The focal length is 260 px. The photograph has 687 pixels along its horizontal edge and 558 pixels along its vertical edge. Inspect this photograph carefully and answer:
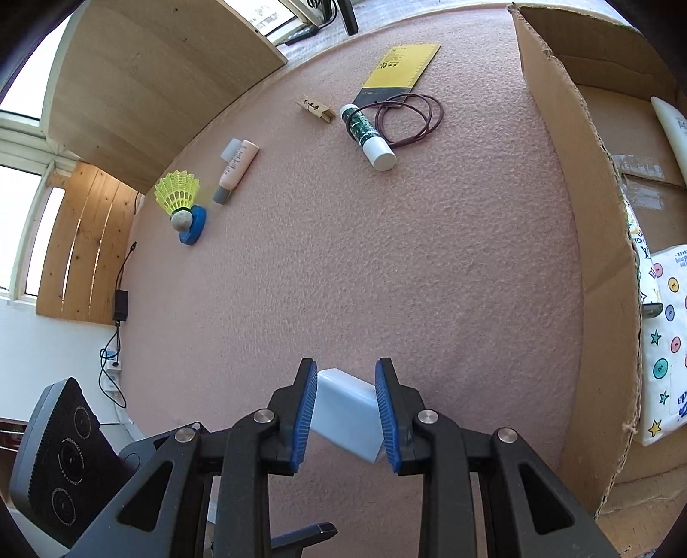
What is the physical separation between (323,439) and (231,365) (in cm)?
10.6

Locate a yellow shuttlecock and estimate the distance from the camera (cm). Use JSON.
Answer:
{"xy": [178, 193], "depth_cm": 25.2}

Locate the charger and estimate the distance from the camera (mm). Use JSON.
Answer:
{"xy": [343, 406], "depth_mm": 120}

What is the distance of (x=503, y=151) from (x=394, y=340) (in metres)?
0.126

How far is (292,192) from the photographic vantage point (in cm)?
19.6

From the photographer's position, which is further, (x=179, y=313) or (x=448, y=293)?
(x=179, y=313)

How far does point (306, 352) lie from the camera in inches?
6.59

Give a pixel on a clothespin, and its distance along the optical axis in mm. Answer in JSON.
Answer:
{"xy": [315, 109], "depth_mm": 184}

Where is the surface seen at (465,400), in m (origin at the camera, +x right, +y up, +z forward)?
(0.059, -0.050, 0.113)

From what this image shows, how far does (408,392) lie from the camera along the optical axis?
0.303ft

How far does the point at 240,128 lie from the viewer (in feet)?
0.909

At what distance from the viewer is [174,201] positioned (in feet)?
0.817

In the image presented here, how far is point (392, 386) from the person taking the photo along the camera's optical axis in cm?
9.6

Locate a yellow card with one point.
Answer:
(399, 69)

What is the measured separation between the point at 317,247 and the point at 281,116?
0.177 metres

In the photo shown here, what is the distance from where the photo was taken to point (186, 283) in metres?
0.278

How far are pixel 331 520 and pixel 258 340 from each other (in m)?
0.148

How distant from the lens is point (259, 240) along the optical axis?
0.685 ft

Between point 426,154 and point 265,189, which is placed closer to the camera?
point 426,154

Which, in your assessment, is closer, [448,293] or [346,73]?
[448,293]

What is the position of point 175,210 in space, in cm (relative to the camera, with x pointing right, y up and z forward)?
(-19.2, 10.0, 24.5)

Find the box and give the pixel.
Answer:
(579, 214)

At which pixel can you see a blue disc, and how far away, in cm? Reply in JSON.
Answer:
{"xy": [193, 225], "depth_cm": 26.4}
